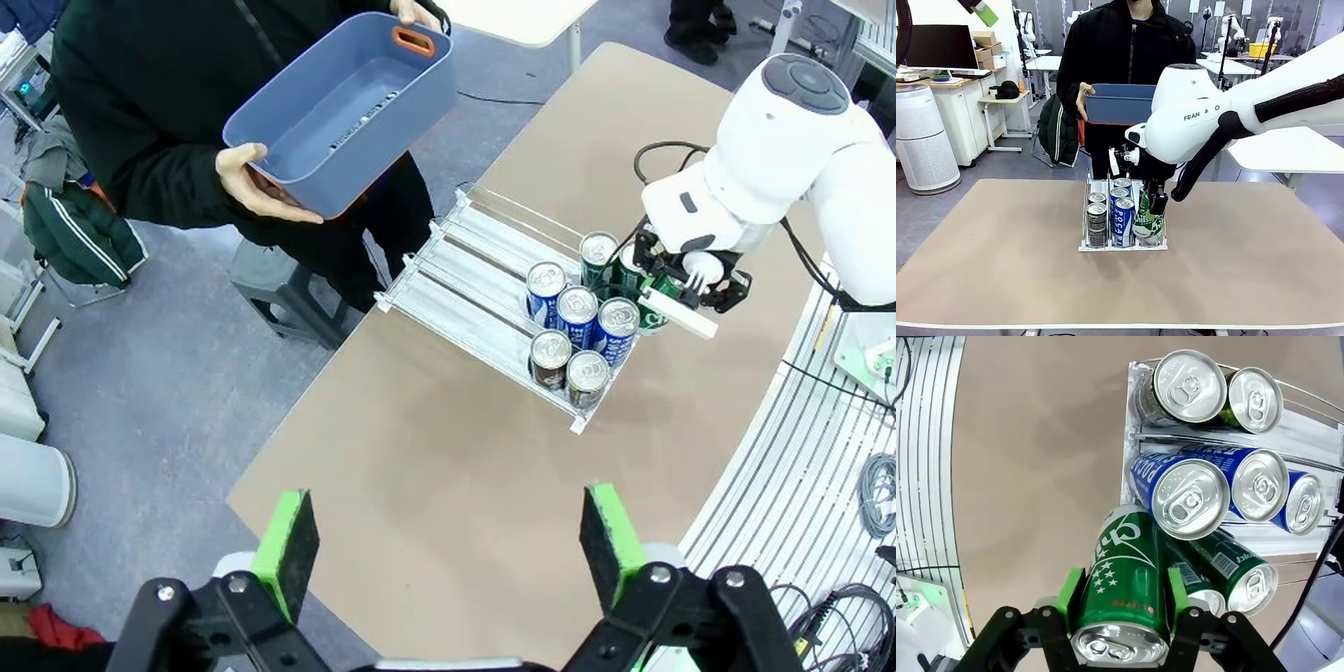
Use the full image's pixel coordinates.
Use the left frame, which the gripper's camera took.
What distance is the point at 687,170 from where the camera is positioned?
0.40m

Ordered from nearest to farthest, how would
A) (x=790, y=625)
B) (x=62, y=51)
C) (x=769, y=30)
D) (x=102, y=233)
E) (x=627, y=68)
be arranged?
(x=62, y=51) < (x=790, y=625) < (x=627, y=68) < (x=102, y=233) < (x=769, y=30)

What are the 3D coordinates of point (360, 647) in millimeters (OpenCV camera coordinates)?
(-290, 1008, 1419)

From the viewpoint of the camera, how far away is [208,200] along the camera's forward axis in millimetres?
605

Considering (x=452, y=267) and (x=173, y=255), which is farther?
(x=173, y=255)

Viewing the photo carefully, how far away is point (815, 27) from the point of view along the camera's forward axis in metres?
1.98

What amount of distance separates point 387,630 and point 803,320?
0.90 metres

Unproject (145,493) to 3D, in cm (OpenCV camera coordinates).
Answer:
(-126.0, 63.5, 175.1)

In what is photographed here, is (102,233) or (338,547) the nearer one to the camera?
(338,547)

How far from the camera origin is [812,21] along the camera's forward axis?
6.564ft

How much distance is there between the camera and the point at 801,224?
71.9 centimetres

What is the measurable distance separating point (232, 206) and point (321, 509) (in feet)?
1.52

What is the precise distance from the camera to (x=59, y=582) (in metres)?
1.66

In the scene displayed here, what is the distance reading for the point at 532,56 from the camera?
2.17 metres

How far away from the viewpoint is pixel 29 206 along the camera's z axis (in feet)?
4.80

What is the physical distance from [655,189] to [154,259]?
2416mm

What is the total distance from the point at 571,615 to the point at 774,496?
417 mm

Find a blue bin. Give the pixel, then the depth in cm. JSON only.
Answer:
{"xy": [338, 105], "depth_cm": 65.2}
